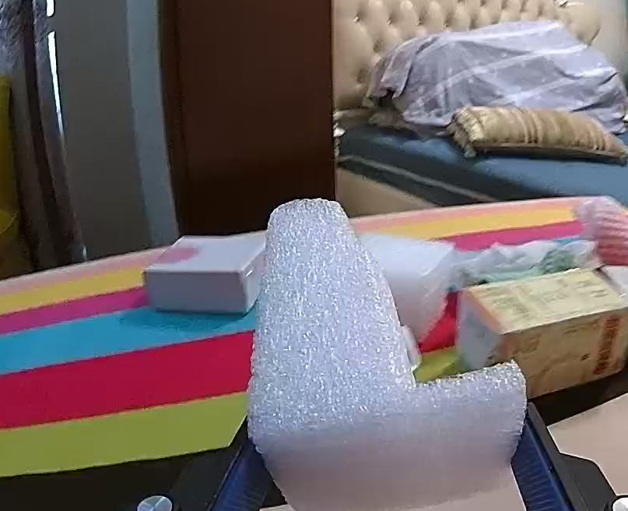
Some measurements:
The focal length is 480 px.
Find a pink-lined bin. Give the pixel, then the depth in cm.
No pink-lined bin visible.
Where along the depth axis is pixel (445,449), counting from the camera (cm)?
Approximately 9.6 centimeters.
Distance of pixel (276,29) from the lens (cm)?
Approximately 69.0 centimeters.
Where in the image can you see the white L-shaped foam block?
(347,368)
